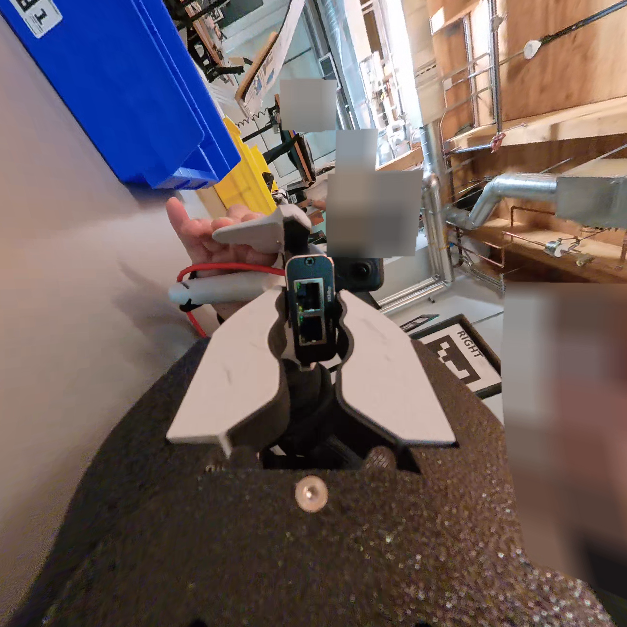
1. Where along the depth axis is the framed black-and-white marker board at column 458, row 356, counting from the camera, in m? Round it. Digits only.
0.75
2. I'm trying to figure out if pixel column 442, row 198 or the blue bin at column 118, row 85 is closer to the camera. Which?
blue bin at column 118, row 85
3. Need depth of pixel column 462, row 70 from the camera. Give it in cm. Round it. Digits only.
294
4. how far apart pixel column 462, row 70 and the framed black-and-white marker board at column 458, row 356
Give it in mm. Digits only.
3798
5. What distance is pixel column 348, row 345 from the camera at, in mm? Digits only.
94
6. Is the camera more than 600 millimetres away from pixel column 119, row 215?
no
